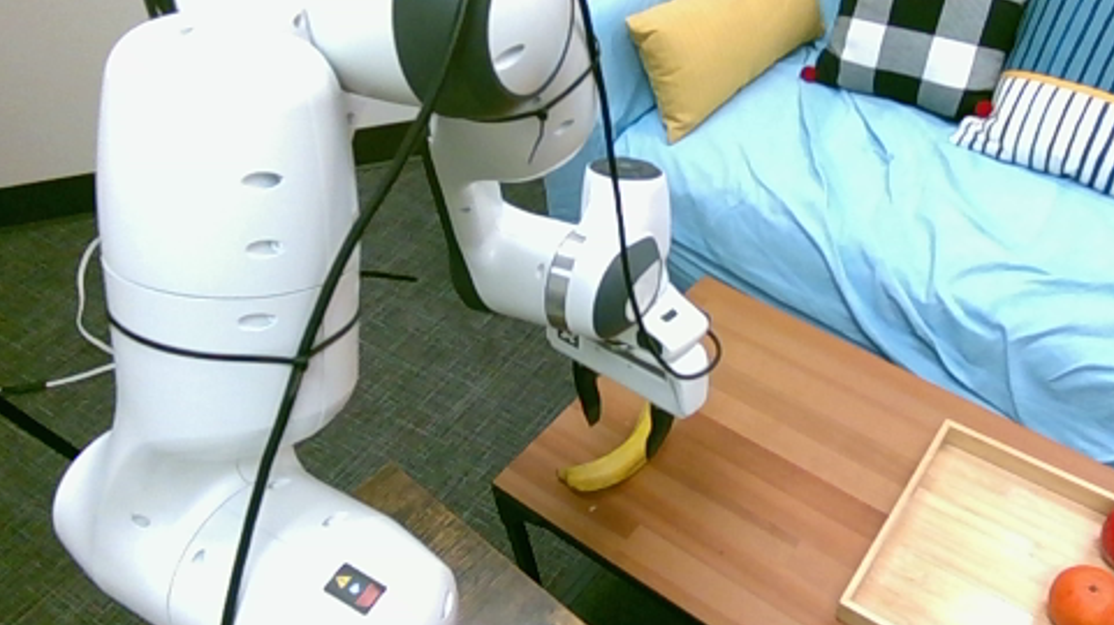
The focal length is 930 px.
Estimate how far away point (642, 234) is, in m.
0.849
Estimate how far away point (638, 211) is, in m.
0.845
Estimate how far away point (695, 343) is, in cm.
95.2
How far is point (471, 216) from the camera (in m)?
0.766
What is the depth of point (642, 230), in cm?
85.1
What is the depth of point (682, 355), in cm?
93.6
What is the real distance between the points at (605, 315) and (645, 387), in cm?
19.2
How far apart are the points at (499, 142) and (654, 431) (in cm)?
47.8
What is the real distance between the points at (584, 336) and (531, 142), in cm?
41.4
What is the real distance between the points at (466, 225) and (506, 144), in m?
0.174
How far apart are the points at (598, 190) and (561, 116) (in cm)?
23.9
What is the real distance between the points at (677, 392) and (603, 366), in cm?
10.3
